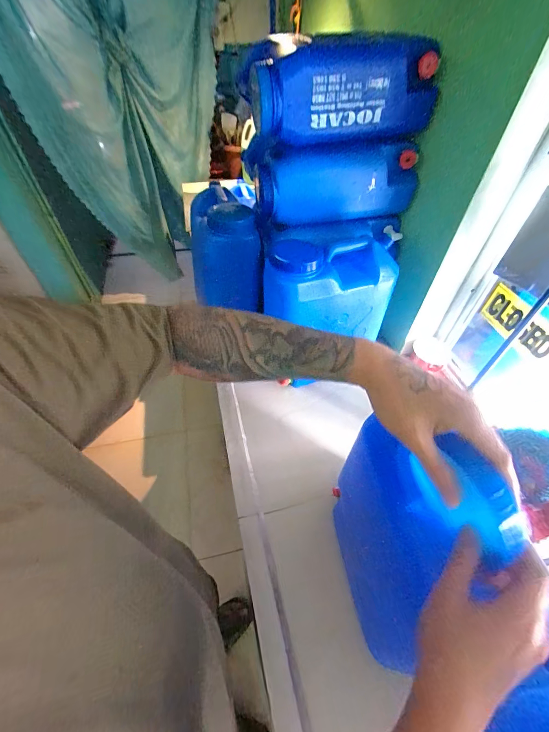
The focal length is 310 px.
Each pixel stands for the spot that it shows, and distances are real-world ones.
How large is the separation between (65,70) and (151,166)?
41.3 cm

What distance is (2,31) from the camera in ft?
3.696

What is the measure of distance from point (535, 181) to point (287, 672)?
3.586 feet

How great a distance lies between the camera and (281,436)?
34.97 inches

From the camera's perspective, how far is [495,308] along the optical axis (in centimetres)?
84.7

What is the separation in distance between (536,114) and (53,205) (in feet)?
6.341

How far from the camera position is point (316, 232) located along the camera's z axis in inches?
33.03

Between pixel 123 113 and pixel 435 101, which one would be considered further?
pixel 123 113

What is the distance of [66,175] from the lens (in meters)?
1.470

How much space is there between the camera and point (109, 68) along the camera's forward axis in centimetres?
117.0

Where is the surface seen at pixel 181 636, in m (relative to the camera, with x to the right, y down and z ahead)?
(-0.093, 0.270, 0.313)

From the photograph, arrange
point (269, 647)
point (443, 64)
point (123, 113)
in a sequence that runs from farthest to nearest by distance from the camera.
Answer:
point (123, 113)
point (443, 64)
point (269, 647)

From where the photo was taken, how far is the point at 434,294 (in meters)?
0.921

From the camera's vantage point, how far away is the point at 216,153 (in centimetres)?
164.5

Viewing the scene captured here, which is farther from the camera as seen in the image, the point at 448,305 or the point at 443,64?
the point at 448,305

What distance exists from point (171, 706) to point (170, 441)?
4.514 feet

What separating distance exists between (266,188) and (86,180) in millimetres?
1151

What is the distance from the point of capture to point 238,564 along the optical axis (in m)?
1.227

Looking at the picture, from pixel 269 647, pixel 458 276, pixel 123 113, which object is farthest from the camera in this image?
pixel 123 113

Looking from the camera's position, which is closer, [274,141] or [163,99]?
[274,141]

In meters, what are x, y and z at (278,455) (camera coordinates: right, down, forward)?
(0.010, 0.242, 0.852)

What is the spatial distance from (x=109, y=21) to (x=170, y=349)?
5.185 ft

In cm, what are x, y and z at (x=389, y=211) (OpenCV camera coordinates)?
(32.5, -43.8, 88.7)
